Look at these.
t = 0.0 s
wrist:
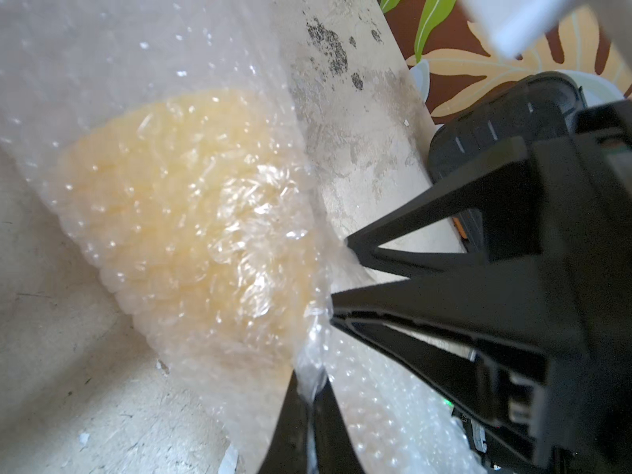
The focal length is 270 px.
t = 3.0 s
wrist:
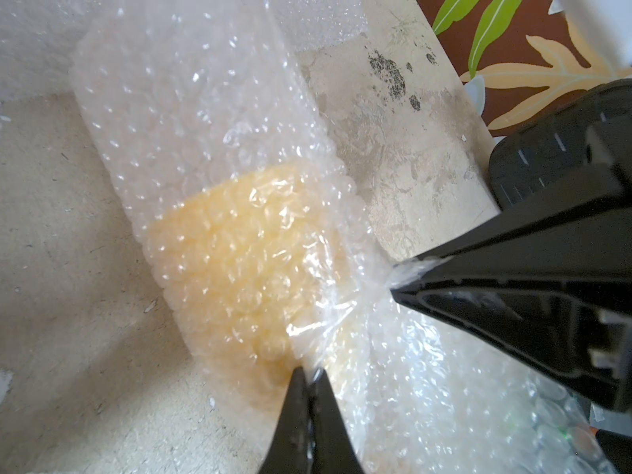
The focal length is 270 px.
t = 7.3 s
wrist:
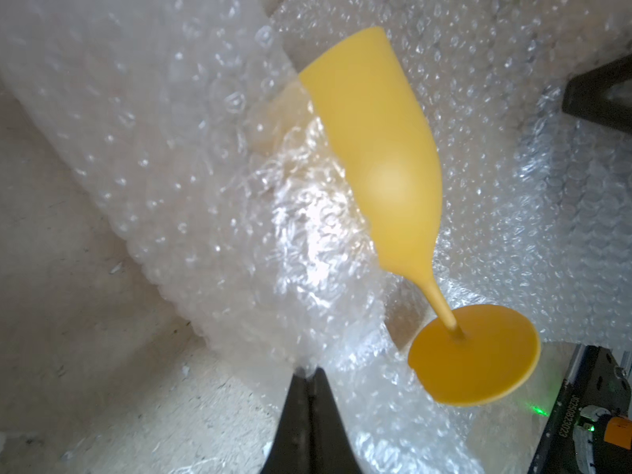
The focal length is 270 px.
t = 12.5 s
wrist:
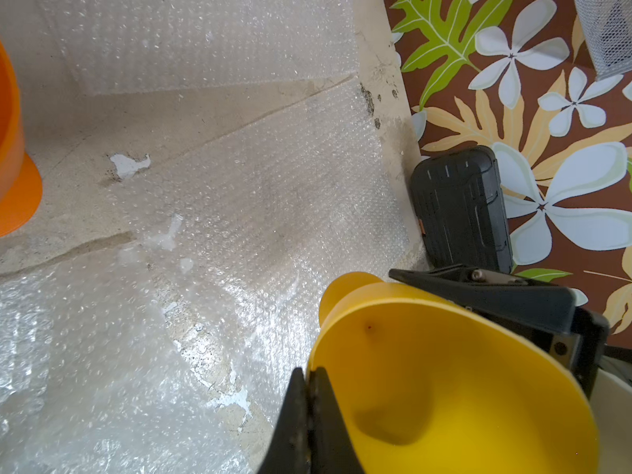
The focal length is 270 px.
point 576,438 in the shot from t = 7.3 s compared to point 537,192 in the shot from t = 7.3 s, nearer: Point 537,192 in the shot from t = 7.3 s
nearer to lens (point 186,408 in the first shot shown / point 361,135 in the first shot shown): Point 186,408 in the first shot shown
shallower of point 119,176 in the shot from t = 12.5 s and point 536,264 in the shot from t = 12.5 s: Point 119,176 in the shot from t = 12.5 s
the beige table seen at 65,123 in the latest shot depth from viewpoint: 0.202 m
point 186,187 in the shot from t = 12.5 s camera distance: 0.261 m
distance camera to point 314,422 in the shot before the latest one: 0.070 m
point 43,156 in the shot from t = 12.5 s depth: 0.193 m
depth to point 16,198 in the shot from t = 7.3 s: 0.116 m
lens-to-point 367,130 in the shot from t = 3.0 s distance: 0.262 m
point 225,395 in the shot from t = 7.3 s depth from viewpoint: 0.142 m
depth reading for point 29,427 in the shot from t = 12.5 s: 0.184 m
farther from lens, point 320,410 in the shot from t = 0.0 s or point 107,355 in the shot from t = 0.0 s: Point 107,355 in the shot from t = 0.0 s
